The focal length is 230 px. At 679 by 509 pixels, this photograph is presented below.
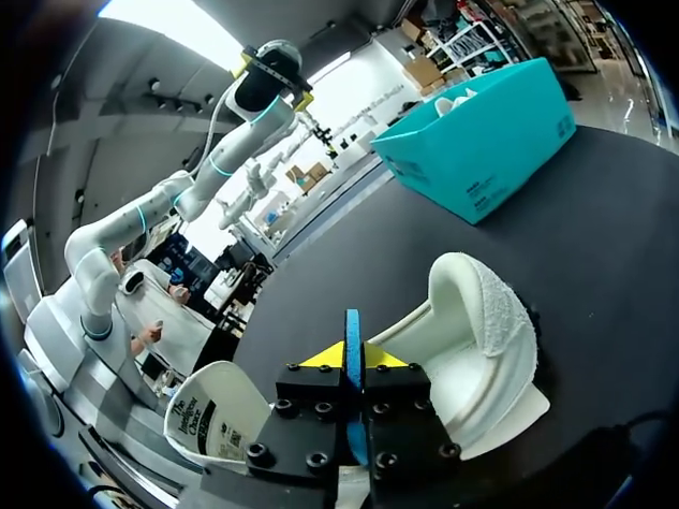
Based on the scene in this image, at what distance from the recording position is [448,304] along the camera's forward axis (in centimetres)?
10.2

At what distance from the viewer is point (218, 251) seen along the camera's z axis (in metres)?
5.006

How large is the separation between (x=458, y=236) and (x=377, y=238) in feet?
0.638

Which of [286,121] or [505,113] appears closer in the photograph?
[505,113]

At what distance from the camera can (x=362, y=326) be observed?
280mm

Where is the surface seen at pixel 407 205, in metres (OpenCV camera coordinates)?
(0.140, -0.103, 0.448)

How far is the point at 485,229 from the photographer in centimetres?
23.2

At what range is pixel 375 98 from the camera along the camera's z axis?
11.844 feet

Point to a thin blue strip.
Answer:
[352,329]

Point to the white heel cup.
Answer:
(480, 339)

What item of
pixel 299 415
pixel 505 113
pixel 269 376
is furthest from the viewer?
pixel 269 376

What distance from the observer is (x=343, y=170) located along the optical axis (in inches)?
74.79

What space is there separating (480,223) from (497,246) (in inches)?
2.13

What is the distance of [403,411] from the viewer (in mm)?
62

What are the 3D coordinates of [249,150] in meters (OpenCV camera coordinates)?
(-0.237, -0.268, 0.509)

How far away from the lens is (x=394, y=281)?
301 millimetres

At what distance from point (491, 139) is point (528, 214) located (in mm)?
99

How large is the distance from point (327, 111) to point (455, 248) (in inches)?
177.83

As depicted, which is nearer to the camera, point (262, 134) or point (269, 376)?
point (269, 376)
